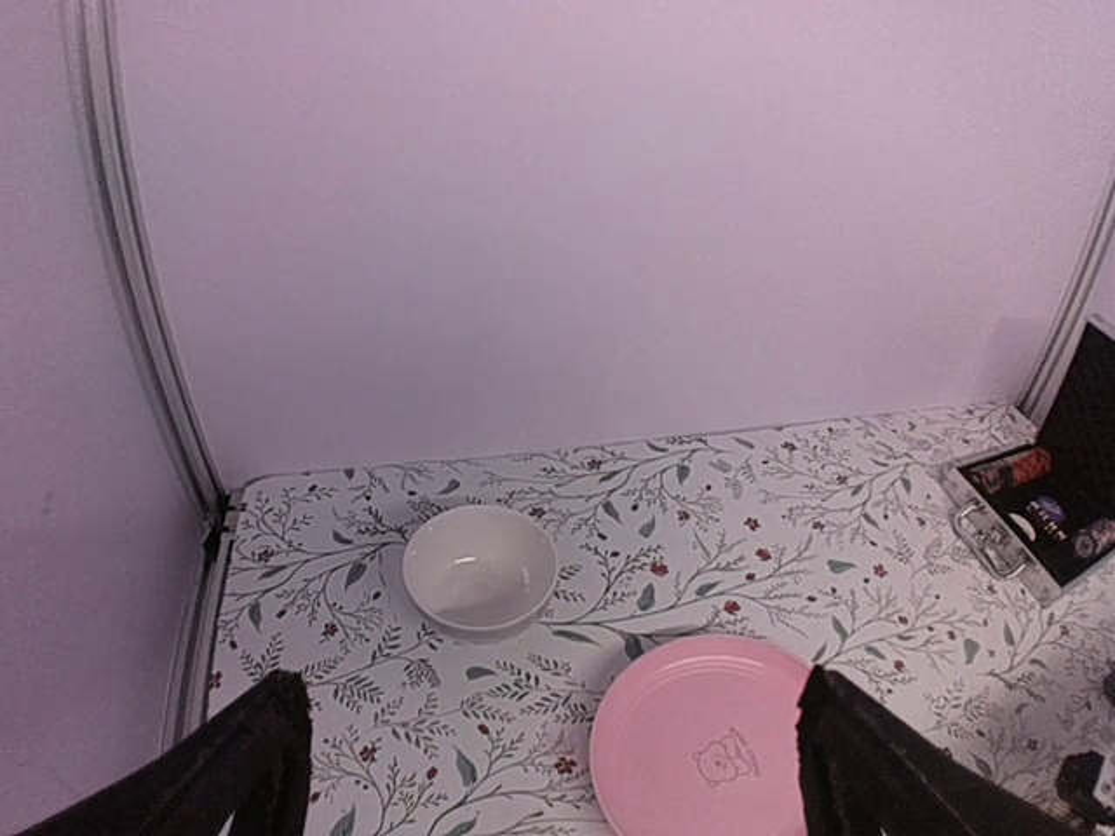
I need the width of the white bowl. About 11.5 cm
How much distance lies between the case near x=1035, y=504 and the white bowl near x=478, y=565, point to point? About 66.3 cm
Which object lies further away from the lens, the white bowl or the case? The case
